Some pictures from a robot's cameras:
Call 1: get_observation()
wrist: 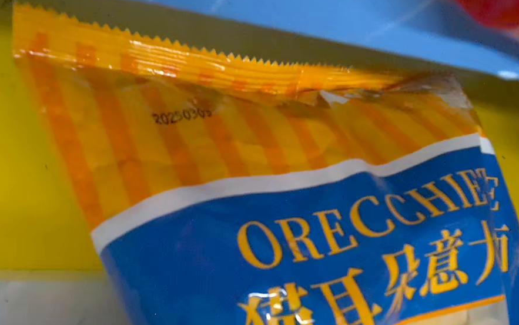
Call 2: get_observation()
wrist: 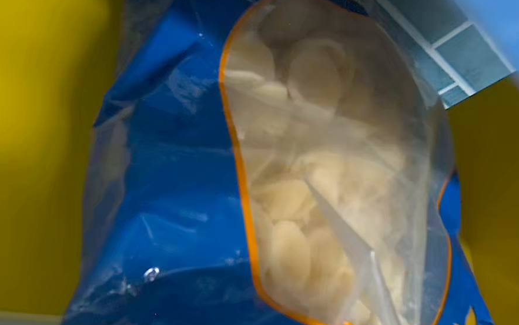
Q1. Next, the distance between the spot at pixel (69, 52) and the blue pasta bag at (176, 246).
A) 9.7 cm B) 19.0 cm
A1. A

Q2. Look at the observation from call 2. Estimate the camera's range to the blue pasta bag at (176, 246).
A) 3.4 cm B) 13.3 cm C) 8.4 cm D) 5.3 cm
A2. C

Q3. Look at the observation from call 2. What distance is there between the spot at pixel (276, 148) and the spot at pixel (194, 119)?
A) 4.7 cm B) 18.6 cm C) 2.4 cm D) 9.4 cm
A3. C

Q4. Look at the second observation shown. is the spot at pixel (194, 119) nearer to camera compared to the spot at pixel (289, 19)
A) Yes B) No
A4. A

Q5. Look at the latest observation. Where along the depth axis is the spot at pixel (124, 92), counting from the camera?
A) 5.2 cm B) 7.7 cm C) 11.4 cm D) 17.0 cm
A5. C

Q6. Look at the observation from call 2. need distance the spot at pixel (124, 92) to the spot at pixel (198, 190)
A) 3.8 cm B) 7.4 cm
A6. A

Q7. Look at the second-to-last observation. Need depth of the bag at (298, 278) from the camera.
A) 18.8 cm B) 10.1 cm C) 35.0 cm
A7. B

